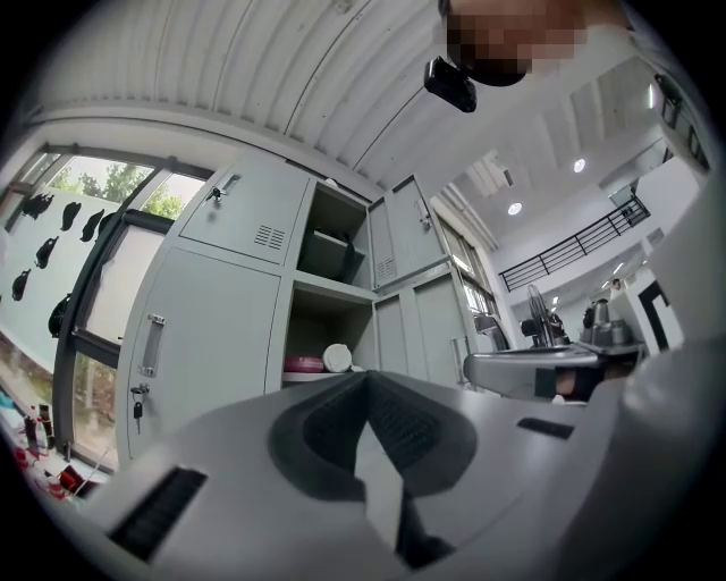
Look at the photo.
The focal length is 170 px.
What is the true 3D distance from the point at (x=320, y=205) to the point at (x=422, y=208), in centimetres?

42.7 centimetres

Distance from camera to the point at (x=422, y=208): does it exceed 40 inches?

no

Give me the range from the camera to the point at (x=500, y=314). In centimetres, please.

457.6 centimetres

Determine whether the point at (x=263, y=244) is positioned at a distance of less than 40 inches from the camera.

yes

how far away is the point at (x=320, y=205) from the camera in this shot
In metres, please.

0.680 metres

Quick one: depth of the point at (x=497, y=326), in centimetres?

176.1 centimetres

